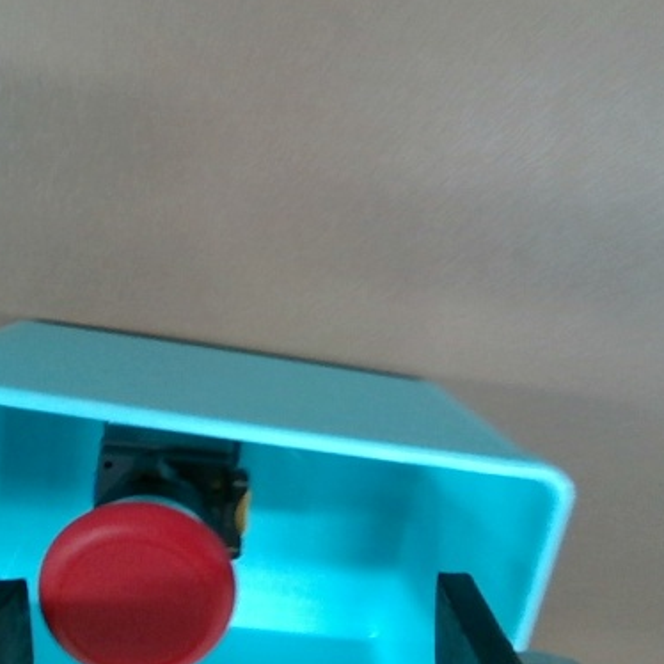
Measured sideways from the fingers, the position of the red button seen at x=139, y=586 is 16 mm left.
